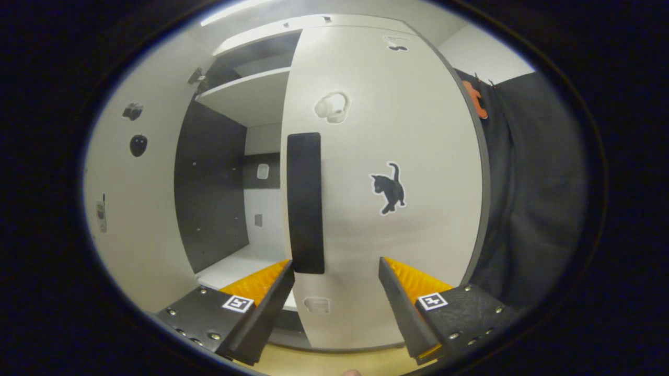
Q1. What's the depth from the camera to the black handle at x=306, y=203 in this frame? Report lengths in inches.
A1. 5.2

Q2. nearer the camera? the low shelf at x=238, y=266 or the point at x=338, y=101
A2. point at x=338, y=101

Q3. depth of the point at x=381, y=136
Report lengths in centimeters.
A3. 16.1

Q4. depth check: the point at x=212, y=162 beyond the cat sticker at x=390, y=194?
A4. yes

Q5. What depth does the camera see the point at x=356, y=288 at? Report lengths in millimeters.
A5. 170

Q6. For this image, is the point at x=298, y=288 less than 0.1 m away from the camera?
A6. no

